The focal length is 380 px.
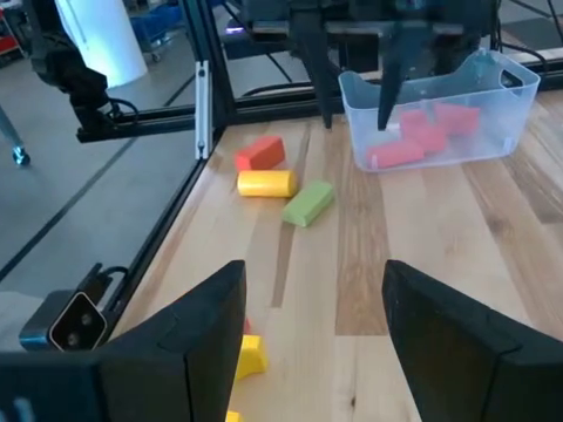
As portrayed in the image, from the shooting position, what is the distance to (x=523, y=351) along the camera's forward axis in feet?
0.190

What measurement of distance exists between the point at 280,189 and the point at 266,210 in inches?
1.10

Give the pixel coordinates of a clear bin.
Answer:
(441, 103)

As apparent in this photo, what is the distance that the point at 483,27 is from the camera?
0.286 m

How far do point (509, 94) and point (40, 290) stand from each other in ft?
6.164

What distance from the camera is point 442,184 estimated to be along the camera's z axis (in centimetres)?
40.2

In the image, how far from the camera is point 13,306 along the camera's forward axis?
645 mm

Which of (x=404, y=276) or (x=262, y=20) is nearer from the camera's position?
(x=404, y=276)

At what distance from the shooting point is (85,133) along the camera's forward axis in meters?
0.665

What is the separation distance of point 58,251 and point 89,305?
1849 mm

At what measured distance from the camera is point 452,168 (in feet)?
1.387

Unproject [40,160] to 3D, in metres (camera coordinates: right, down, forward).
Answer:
(-1.831, -0.388, 2.852)

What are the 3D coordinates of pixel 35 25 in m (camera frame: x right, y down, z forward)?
(-0.360, -0.273, 0.550)

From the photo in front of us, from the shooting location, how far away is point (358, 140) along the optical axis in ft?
1.373

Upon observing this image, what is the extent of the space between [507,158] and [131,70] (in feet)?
14.067

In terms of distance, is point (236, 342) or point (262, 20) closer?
point (236, 342)

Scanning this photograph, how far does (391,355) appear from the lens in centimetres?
25.7

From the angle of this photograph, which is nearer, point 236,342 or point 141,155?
point 236,342
